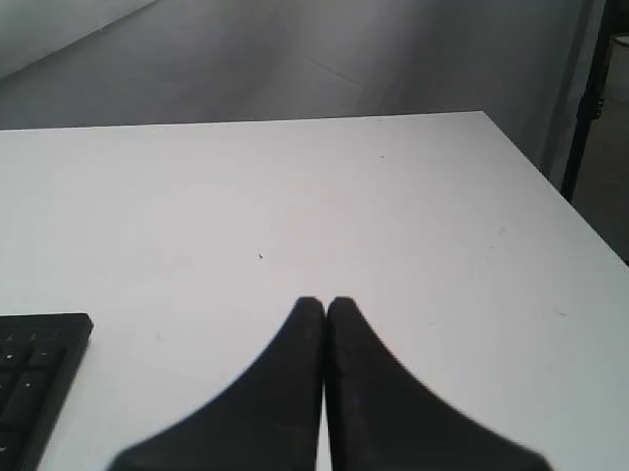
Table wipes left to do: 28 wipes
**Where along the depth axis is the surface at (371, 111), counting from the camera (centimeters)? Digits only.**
80.8

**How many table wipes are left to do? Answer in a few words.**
28 wipes

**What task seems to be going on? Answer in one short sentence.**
The gripper is held over a mostly empty white table, with no clear task under way.

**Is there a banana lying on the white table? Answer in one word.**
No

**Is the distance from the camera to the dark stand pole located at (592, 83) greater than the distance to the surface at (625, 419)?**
Yes

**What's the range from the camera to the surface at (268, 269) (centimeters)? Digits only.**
39.2

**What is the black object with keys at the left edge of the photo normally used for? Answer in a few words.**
Typing on a computer

